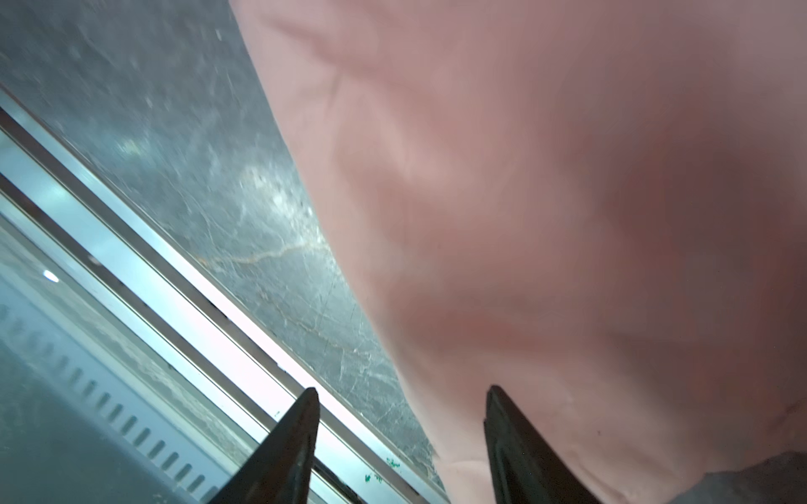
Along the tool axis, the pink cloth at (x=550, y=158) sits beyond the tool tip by 7.8 cm.
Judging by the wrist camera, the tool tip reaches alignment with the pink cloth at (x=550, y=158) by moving up.
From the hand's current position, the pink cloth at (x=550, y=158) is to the right.
